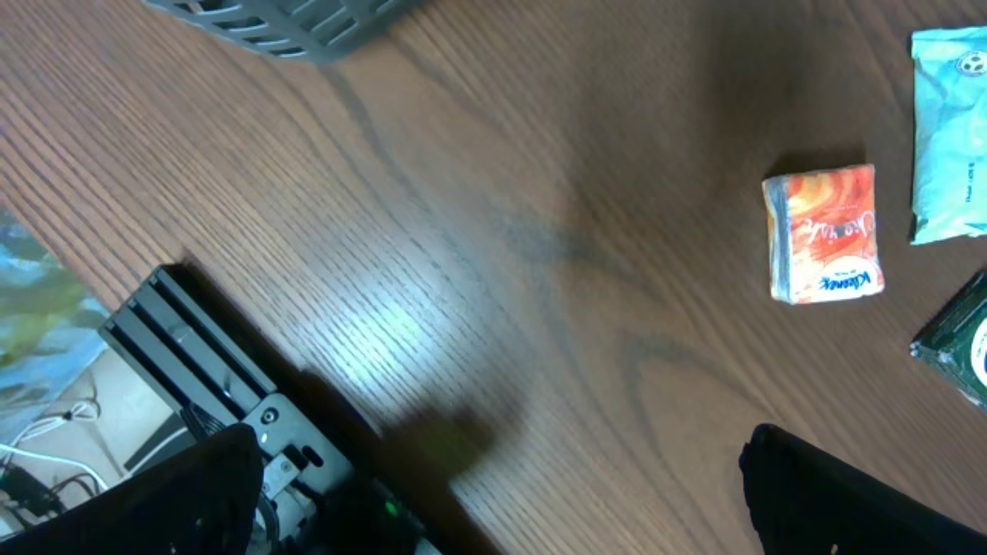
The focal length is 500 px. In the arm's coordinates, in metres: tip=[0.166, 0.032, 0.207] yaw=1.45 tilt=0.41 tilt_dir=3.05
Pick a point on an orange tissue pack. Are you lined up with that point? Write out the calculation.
Orange tissue pack: pixel (821, 202)
Going straight down, the gripper lands at: (499, 315)
Offset right in the image ≈ 0.175 m
Offset up in the image ≈ 0.068 m
Image right, in the arm's axes = (cos(yaw), sin(yaw)) = (cos(1.45), sin(1.45)) = (0.121, 0.993)
Image up, in the arm's axes = (-sin(yaw), cos(yaw)) = (-0.993, 0.121)
Move = offset right · image right + offset up · image up = 0.175 · (0.121, 0.993) + 0.068 · (-0.993, 0.121) = (-0.046, 0.182) m
New position = tip + move = (0.166, 0.032) + (-0.046, 0.182) = (0.120, 0.214) m
Length of the move = √((-0.046)² + 0.182²) = 0.188 m
Lined up (within 0.02 m)? 0.188 ≥ 0.02, so no
